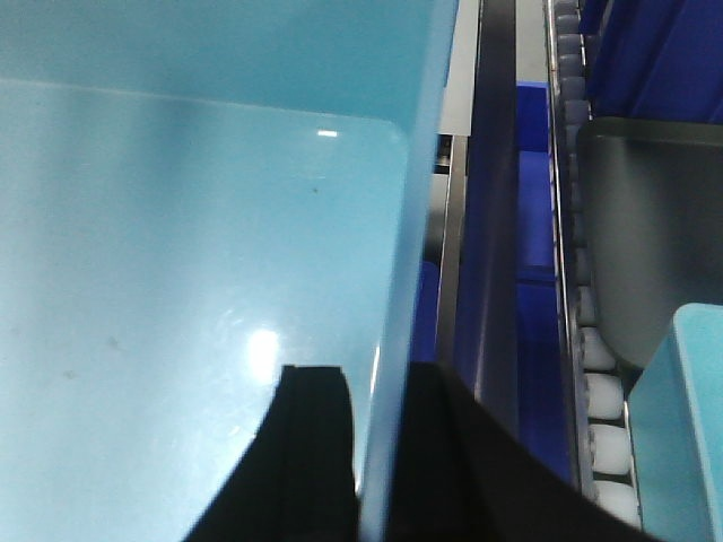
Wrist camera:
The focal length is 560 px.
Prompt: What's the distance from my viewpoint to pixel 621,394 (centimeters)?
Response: It's 37.4 centimeters away.

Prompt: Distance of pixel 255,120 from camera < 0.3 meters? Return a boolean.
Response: True

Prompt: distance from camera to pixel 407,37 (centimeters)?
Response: Somewhere near 21.7 centimeters.

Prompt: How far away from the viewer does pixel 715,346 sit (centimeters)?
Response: Close to 31.0 centimeters.

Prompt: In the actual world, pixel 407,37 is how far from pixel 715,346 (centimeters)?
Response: Close to 24.1 centimeters.

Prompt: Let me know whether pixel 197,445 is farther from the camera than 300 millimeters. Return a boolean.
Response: False

